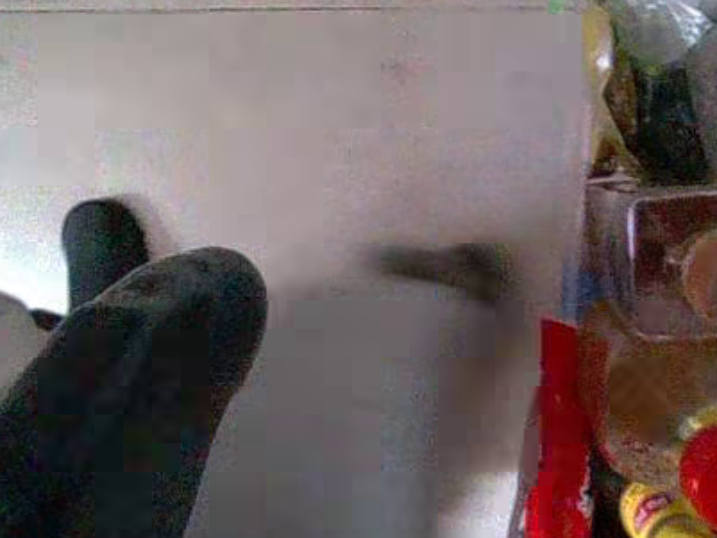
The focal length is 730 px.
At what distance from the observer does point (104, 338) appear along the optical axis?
7.4cm

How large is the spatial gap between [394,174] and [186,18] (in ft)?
0.762

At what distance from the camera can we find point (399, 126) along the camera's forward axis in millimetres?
629

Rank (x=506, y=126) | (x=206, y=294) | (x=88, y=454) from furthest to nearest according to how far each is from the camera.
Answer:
1. (x=506, y=126)
2. (x=206, y=294)
3. (x=88, y=454)

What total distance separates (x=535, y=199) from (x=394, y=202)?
0.408ft

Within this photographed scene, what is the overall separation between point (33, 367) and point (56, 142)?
26.11 inches

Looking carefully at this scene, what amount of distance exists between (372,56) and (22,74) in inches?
12.41

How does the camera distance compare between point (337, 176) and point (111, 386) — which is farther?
point (337, 176)

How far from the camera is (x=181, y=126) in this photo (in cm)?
65.7

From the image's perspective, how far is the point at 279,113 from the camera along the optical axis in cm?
64.3

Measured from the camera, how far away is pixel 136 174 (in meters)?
0.671

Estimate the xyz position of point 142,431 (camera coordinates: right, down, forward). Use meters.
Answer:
(-0.020, 0.015, 0.072)

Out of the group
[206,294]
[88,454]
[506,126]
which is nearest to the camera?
[88,454]

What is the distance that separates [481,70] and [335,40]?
0.437ft

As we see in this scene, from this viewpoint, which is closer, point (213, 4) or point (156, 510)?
point (156, 510)

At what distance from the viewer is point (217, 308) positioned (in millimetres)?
91

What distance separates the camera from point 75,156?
676 mm

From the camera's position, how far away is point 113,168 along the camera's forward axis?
2.208ft

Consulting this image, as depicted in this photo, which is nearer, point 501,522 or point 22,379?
point 22,379

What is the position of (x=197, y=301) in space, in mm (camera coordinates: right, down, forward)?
(-18, 4, 87)

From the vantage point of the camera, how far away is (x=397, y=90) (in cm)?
62.8

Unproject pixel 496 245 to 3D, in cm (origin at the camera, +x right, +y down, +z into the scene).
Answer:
(12.2, -2.1, 63.1)

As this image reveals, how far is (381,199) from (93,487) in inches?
22.98
